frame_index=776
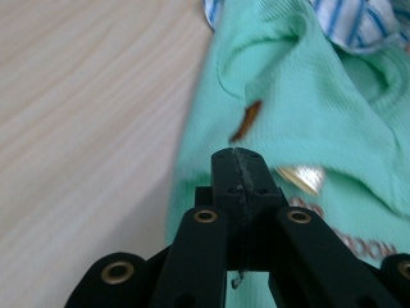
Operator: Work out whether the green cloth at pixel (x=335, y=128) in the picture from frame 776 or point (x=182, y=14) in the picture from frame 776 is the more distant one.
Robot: Point (x=182, y=14) in the picture from frame 776.
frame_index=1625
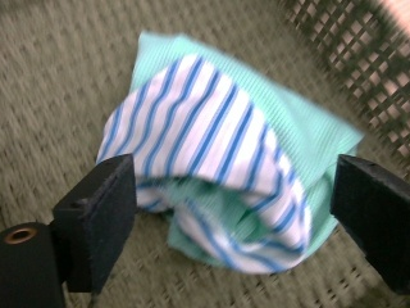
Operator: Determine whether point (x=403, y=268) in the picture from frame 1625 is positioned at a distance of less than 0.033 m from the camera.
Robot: No.
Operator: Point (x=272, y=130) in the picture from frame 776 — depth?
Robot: 0.144 m.
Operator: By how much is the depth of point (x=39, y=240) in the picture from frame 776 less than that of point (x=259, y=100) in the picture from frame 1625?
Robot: 0.039 m.
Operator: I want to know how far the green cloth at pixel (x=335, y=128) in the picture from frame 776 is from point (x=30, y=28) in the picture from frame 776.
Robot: 0.207 m.
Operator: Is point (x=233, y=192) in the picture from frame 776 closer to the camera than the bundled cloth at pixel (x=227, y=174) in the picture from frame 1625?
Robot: Yes.
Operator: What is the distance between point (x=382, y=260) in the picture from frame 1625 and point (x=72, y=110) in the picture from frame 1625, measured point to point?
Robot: 0.196 m.
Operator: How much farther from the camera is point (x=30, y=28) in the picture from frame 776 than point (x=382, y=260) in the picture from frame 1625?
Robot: 0.116 m.
